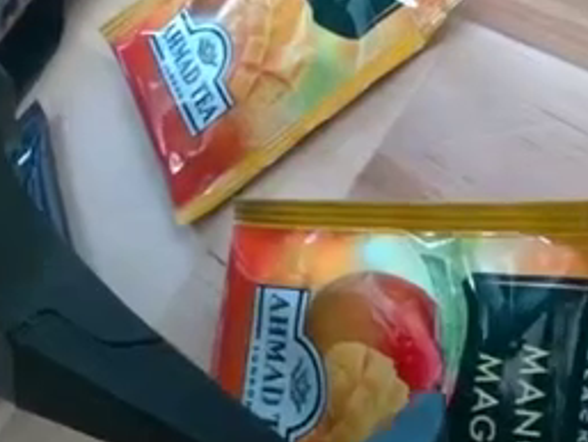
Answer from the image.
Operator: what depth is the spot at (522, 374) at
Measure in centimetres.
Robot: 10.8
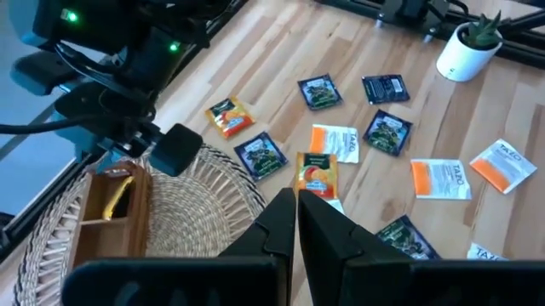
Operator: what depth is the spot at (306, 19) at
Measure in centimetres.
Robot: 63.0
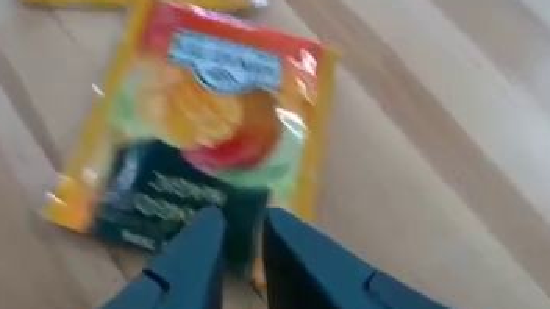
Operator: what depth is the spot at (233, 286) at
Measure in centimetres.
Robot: 12.8
